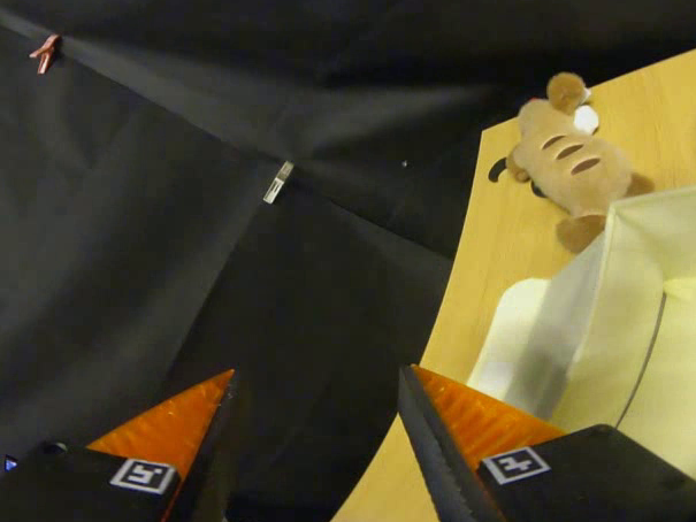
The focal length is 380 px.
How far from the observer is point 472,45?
0.437m

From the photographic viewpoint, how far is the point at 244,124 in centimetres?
74.2

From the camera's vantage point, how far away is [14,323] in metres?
0.578

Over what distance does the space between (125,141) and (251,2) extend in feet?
1.535

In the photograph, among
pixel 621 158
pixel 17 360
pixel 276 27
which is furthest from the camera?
pixel 17 360

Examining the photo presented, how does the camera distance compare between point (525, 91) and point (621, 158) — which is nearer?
point (621, 158)

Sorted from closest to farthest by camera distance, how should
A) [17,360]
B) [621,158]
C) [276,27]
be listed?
[621,158] < [276,27] < [17,360]

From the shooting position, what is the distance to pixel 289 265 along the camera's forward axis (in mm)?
833

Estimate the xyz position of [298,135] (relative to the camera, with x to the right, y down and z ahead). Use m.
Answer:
(-0.102, -0.302, 0.745)

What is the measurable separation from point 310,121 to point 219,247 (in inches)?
14.25

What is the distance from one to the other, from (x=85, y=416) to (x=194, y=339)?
0.358 metres

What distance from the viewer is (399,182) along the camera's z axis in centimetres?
80.6

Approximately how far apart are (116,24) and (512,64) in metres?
0.760

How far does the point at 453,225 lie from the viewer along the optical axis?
0.859m

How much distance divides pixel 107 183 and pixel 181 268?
27.5cm

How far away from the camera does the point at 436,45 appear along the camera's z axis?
18.02 inches

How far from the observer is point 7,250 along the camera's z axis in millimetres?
582

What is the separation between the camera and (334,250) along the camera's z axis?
869mm

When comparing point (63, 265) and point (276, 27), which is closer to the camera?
point (276, 27)

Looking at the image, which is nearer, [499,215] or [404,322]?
[499,215]

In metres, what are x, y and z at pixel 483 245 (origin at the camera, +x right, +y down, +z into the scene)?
(0.207, -0.023, 0.548)

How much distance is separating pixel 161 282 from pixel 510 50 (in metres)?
0.804

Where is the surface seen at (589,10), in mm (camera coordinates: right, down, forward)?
(322, -346, 297)
